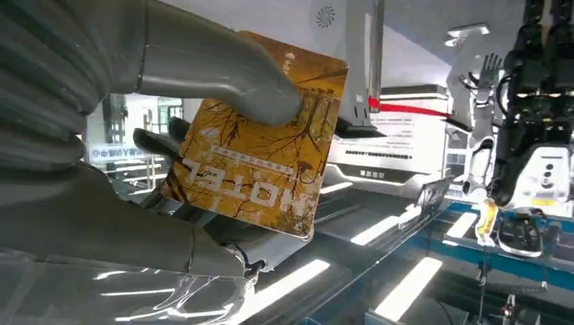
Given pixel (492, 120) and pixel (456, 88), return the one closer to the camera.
pixel (492, 120)
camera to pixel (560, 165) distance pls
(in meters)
1.52
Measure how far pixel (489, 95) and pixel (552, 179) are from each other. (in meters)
0.55
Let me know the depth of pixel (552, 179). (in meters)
1.53
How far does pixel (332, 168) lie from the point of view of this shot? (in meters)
8.61
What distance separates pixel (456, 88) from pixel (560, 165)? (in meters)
1.70
